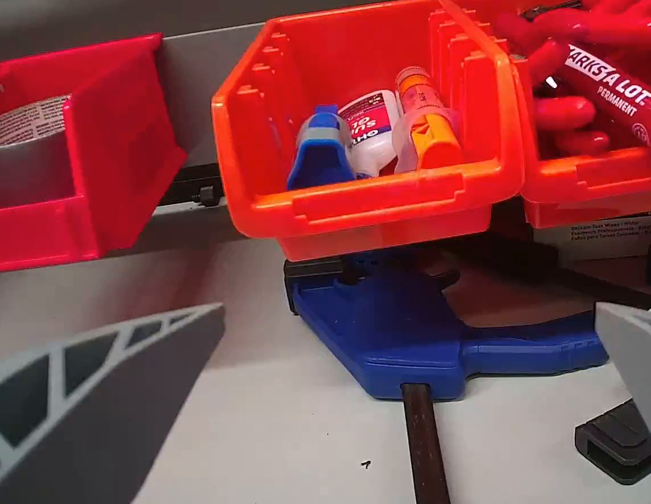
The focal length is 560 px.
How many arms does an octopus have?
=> An octopus has eight arms.
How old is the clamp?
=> Can't tell from the photo.
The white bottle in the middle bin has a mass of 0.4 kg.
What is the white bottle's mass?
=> The white bottle's mass is 0.4 kg.
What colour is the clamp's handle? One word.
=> Blue
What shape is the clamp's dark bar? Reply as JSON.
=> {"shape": "long and straight"}
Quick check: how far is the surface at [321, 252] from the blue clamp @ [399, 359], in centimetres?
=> 7.5
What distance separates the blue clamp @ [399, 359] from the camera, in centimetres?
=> 25.7
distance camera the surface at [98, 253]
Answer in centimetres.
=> 23.9
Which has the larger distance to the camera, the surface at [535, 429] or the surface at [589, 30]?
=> surface at [535, 429]
